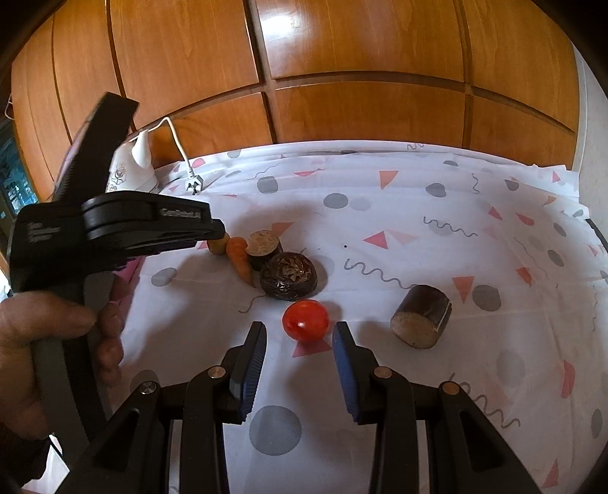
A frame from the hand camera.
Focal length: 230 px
Prompt: Suppose a depth-based mist overlay is applied to the picture. Which of the red tomato at (306, 321) or the carrot would be hidden less by the mist?
Response: the red tomato

Prompt: In a depth map from this camera where larger values mean farther, would the kiwi have a smaller value than the red tomato at (306, 321)?
Response: no

